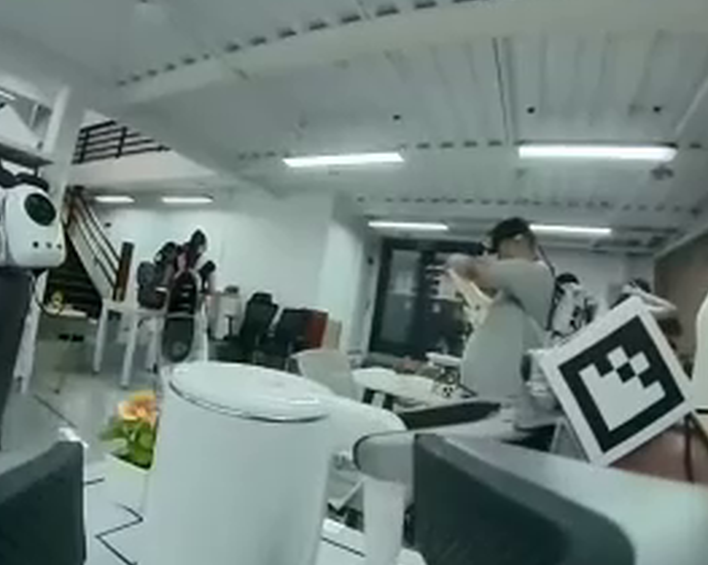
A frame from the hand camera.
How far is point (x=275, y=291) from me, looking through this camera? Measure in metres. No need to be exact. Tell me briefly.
I'd estimate 5.1 m.
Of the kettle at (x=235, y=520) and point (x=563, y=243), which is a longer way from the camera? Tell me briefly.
The more distant is point (x=563, y=243).
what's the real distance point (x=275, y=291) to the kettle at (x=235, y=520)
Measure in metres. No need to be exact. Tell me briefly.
Looks like 4.9 m.
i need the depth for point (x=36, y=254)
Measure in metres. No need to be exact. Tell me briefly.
It's about 1.4 m away.
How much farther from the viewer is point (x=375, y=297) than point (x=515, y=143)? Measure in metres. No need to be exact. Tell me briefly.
1.9 m farther.
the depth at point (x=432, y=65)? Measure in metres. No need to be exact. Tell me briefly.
Maybe 2.7 m.
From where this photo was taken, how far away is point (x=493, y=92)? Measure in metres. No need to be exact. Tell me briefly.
It's roughly 3.0 m from the lens.
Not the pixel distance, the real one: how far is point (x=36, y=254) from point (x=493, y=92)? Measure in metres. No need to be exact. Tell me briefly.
Roughly 3.2 m in a straight line.
